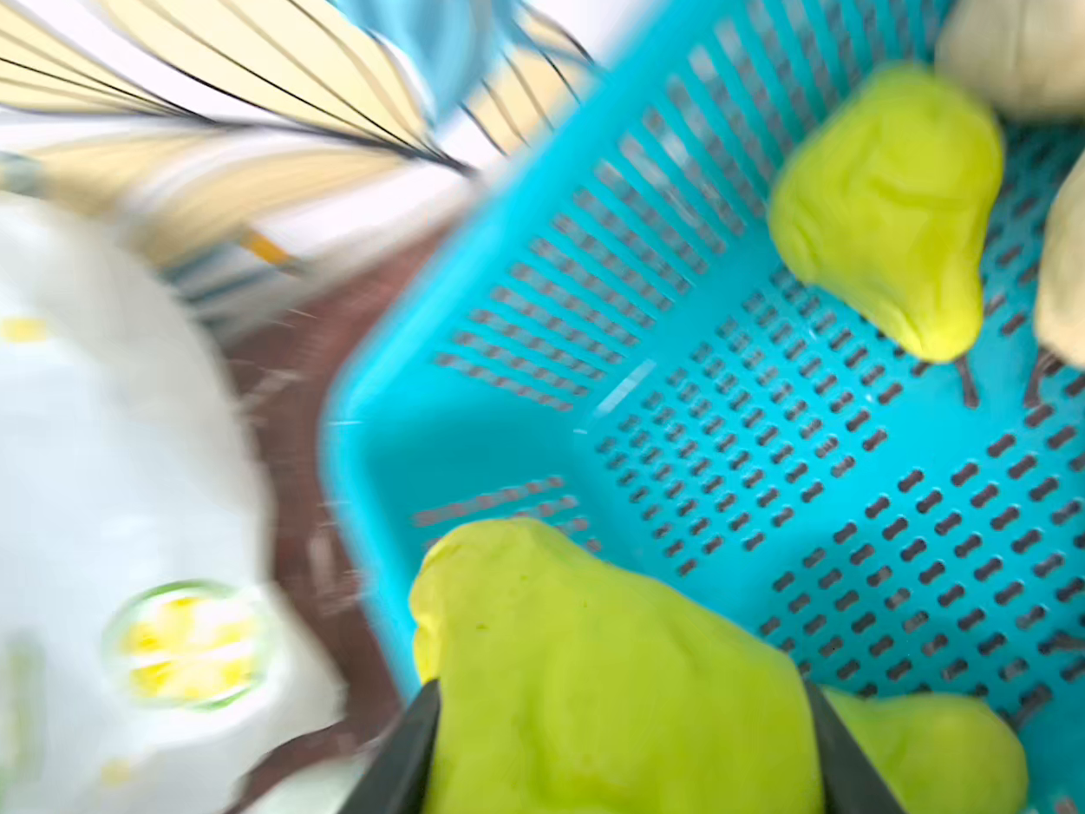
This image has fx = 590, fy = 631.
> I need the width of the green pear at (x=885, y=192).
The width of the green pear at (x=885, y=192) is 65mm.
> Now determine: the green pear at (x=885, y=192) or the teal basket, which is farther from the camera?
For the green pear at (x=885, y=192) versus the teal basket, the deeper object is the teal basket.
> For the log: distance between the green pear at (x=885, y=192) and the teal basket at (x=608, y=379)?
The distance from the green pear at (x=885, y=192) to the teal basket at (x=608, y=379) is 137mm.
